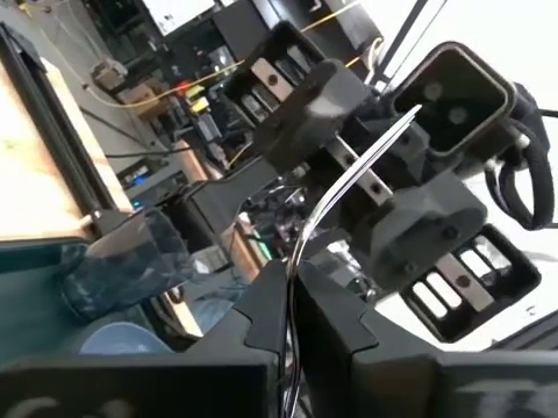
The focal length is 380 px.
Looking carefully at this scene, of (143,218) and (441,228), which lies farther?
(143,218)

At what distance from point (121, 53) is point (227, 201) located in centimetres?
438.0

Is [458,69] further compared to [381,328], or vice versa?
[458,69]

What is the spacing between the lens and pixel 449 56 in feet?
0.655

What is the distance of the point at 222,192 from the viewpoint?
0.488 m

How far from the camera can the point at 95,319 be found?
38.5 centimetres

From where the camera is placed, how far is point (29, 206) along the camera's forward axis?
15.52 inches

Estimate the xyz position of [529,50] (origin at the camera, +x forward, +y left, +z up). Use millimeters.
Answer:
(2445, -1557, 989)

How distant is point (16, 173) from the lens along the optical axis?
1.324 ft

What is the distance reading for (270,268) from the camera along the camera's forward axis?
10.0 cm

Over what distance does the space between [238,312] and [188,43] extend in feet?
14.200

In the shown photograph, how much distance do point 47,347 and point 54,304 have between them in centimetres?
4.9

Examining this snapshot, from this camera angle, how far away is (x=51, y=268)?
0.364 meters

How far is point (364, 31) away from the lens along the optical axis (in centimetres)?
394.7

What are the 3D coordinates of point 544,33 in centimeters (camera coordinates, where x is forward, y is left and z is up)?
(236.5, -159.2, 105.8)

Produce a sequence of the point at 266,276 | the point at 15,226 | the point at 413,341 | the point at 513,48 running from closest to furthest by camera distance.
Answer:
1. the point at 413,341
2. the point at 266,276
3. the point at 15,226
4. the point at 513,48

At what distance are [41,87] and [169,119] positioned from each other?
10.822 feet
